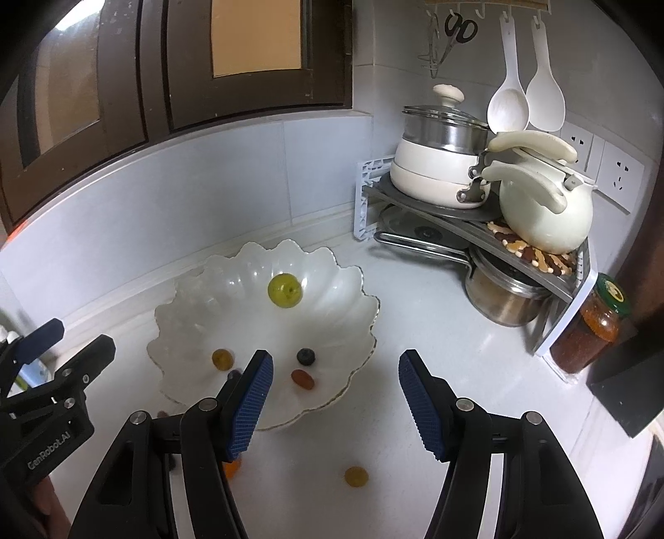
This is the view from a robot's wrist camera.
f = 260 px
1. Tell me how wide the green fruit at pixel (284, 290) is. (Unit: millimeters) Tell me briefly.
The green fruit at pixel (284, 290) is roughly 46 mm across.
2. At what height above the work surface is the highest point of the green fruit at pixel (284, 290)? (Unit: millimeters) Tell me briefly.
The top of the green fruit at pixel (284, 290) is 55 mm above the work surface.
